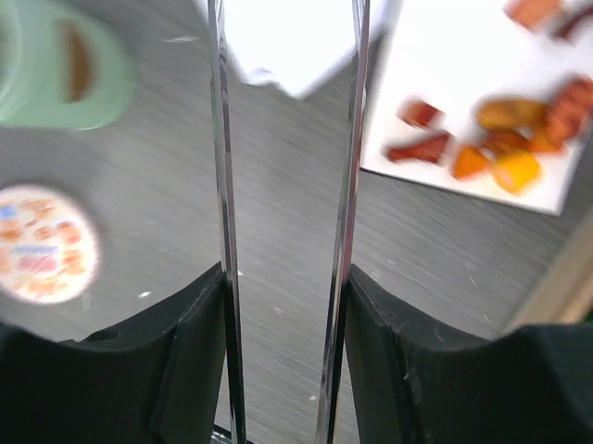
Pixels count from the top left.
**Question:** I'd like the distance from the camera to the white sheet at (445, 74). (Unit: millimetres)
**Answer:** 339 millimetres

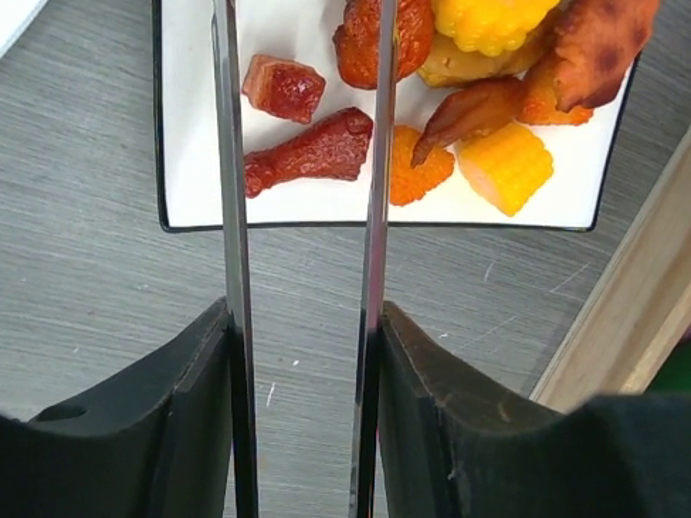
**Question:** I'd like the distance from the camera to point (202, 134). (Unit: millimetres)
**Answer:** 220 millimetres

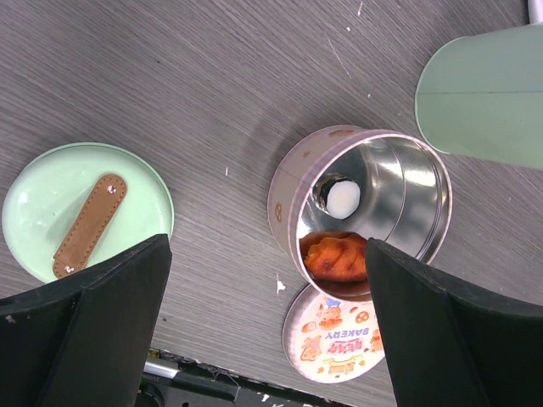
**Question:** I'd like the distance from the camera to point (62, 67). (Unit: millimetres)
**Answer:** 214 millimetres

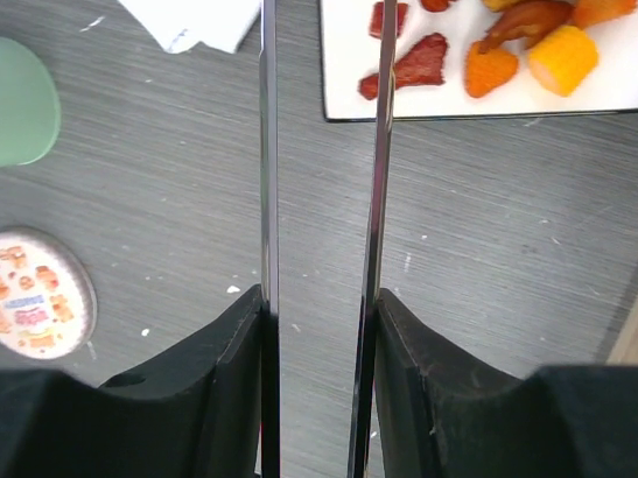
**Question:** I'd like the distance from the camera to point (530, 318). (Unit: millimetres)
**Answer:** 356 millimetres

